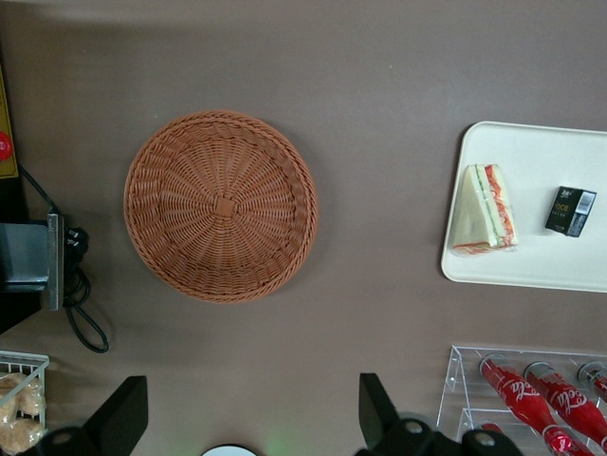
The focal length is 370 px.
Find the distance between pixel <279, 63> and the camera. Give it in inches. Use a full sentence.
The z-distance from the camera to pixel <279, 63> is 21.8in.
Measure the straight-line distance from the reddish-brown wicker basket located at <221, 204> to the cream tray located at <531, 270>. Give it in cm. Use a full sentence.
Measured point to point, the reddish-brown wicker basket located at <221, 204> and the cream tray located at <531, 270> are 54.0cm apart.
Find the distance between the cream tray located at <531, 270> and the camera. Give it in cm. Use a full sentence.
Measured from the camera, the cream tray located at <531, 270> is 63.5cm away.
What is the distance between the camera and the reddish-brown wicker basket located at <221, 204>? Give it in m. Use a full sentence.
From the lens, the reddish-brown wicker basket located at <221, 204> is about 0.589m away.
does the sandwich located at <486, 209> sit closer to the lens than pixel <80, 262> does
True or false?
True
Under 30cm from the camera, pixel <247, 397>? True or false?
False
